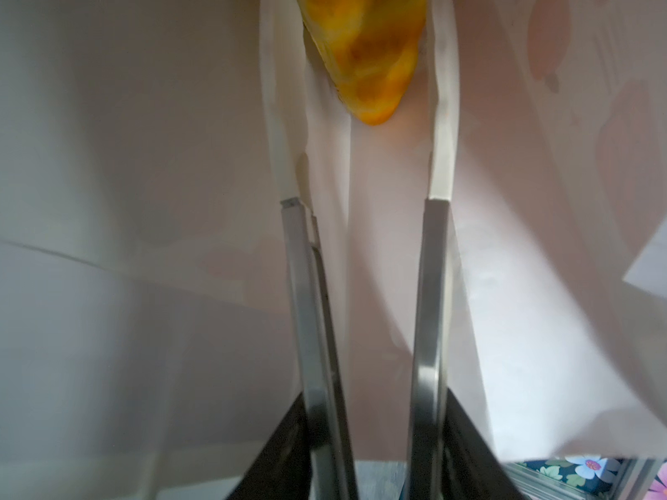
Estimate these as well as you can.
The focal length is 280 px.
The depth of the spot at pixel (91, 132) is 10.8 centimetres.
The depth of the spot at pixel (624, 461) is 45.0 centimetres.
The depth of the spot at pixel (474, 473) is 6.0 centimetres.
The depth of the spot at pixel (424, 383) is 7.4 centimetres.
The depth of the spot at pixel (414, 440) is 7.1 centimetres.
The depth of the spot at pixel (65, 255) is 10.6 centimetres.
